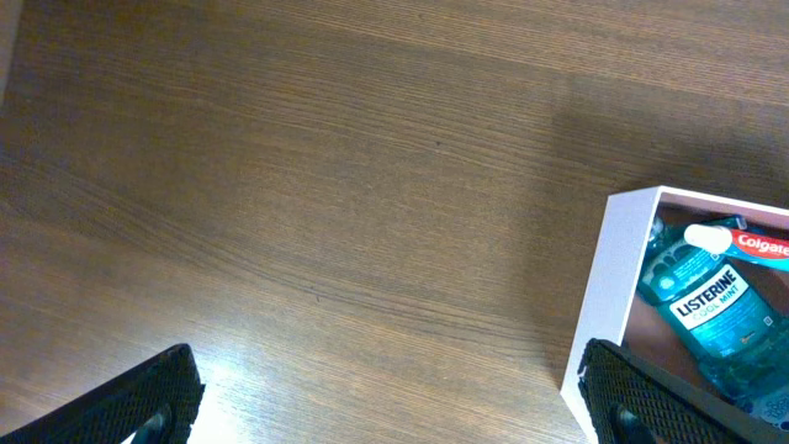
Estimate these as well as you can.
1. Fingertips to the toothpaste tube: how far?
34cm.
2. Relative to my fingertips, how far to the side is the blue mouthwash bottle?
27cm right.
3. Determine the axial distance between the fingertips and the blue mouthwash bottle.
18cm.
